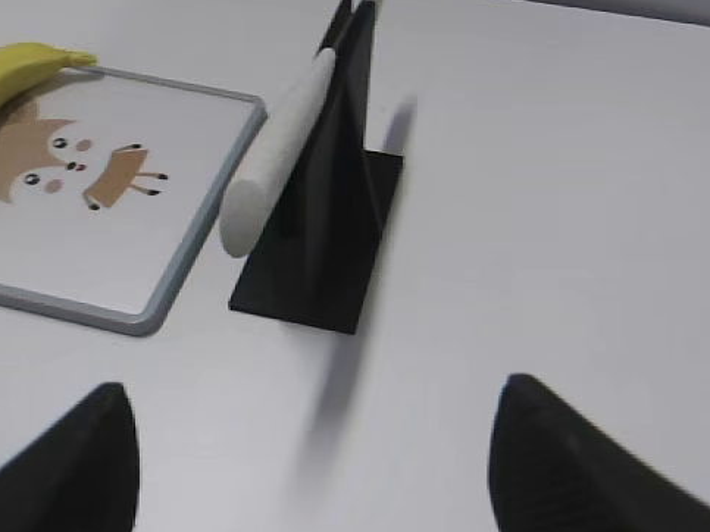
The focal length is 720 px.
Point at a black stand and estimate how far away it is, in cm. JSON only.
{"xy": [309, 268], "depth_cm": 39.1}
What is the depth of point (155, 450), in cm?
37.2
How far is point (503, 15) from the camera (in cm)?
62.4
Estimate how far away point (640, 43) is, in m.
0.599
